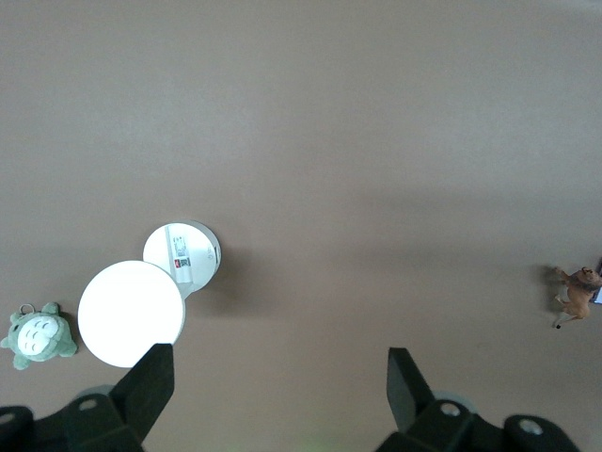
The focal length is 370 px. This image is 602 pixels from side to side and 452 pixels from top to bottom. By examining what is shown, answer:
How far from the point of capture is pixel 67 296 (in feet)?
2.073

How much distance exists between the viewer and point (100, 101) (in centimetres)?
57.1

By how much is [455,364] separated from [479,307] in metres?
0.116

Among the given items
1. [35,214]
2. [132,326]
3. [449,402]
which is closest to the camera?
[449,402]

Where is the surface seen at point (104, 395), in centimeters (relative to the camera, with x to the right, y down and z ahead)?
(-6.0, 5.0, 11.0)

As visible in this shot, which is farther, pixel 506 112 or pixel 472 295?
pixel 472 295

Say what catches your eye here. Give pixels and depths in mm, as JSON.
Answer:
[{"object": "lion", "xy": [576, 292], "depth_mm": 587}, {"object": "grey-white plush", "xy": [38, 336], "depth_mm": 578}]

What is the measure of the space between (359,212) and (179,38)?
392mm

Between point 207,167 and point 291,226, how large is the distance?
0.548 ft

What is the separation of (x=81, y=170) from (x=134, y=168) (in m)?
0.087

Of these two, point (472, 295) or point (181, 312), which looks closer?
point (181, 312)

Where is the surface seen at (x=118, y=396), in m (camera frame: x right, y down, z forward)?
(-0.059, 0.053, 0.114)

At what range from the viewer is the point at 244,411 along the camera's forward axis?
678 mm

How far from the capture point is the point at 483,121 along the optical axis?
1.907 feet

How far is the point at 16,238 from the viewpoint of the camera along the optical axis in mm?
612

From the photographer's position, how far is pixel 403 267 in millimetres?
626

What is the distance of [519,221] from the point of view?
61.3cm

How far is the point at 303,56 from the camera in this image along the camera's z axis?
0.561 m
